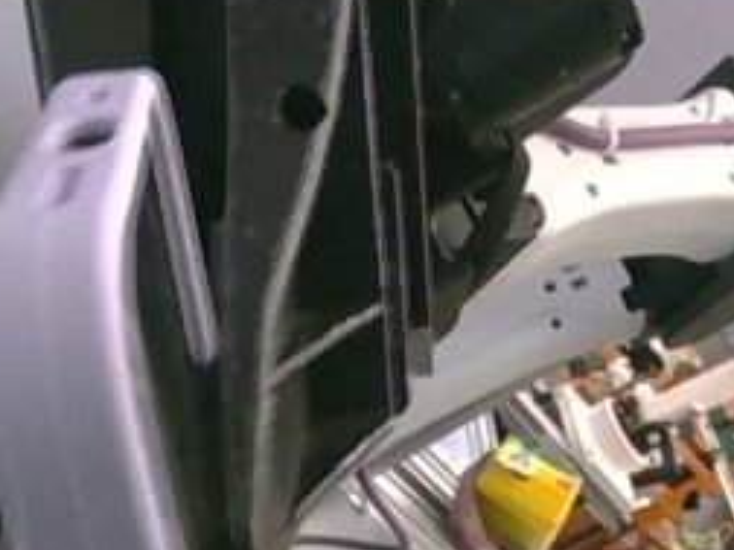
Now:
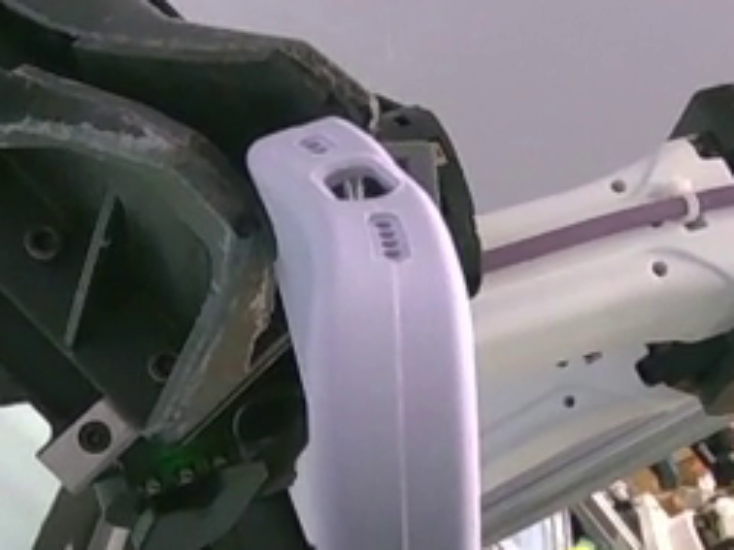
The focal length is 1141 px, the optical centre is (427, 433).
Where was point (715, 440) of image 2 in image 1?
[640, 336]
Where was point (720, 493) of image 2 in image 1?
[637, 378]
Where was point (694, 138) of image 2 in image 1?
moved
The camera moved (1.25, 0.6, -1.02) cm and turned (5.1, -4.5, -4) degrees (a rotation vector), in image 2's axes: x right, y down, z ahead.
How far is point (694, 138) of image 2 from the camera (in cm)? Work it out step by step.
Match in image 1: it moved, so can't triangulate
Depth by eye ~ 42.8 cm
